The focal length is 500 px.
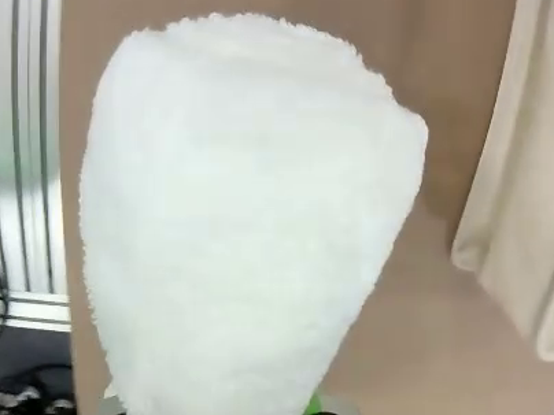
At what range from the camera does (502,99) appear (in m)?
0.34

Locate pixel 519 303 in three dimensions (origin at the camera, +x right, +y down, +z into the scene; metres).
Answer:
(0.171, 0.063, 0.314)

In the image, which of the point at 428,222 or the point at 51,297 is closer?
the point at 428,222

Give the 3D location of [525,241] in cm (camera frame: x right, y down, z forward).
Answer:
(17.1, 2.0, 31.0)

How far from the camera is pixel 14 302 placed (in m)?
0.53

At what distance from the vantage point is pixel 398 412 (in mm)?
489

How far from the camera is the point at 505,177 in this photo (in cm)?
34.6

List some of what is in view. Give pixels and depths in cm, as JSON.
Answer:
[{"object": "white towel", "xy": [244, 255], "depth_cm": 8.3}]

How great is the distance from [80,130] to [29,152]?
184mm

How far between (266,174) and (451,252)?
35.7 cm

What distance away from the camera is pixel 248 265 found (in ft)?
0.28

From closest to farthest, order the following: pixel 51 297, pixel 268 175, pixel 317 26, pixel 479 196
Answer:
pixel 268 175, pixel 317 26, pixel 479 196, pixel 51 297

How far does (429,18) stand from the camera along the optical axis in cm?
32.1

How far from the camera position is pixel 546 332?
0.949 ft

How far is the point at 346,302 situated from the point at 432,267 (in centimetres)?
34.2

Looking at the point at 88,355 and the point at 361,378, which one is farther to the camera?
the point at 361,378

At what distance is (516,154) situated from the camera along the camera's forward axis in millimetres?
331

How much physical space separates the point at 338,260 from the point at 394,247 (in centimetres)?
32.3
